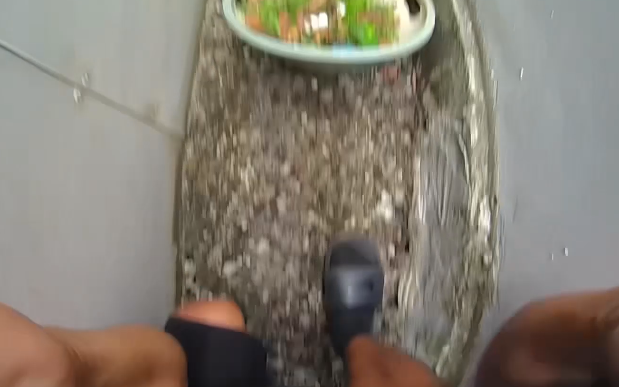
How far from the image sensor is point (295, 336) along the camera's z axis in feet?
1.921

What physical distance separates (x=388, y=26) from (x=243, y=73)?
0.322 metres

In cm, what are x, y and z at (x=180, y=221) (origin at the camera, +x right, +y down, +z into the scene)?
(-25.4, 6.0, 54.2)

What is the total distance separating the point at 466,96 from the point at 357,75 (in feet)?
0.820

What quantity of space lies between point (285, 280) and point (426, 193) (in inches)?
12.95

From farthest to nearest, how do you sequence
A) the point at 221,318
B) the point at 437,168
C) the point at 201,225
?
the point at 201,225 → the point at 437,168 → the point at 221,318

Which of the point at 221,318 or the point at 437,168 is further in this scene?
the point at 437,168

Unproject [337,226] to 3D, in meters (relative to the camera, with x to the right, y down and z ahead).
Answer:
(0.056, 0.066, 0.585)

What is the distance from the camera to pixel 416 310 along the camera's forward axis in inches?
20.85

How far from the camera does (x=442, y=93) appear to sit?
0.480 meters

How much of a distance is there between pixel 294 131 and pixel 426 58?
1.052ft

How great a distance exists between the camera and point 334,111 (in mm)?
581

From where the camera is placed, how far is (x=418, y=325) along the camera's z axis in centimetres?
50.9

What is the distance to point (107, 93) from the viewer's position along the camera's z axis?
0.798ft

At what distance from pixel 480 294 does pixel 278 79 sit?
55.3 centimetres

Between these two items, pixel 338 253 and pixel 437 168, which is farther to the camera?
pixel 338 253

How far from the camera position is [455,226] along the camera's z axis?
437 mm

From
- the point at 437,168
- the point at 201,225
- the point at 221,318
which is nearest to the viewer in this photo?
the point at 221,318

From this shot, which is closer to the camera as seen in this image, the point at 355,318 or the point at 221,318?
the point at 221,318

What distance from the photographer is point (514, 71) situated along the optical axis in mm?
315

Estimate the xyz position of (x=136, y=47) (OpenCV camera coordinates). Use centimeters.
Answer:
(-20.9, -17.6, 28.0)

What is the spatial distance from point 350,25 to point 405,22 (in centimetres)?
14.3

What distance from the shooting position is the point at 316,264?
588mm
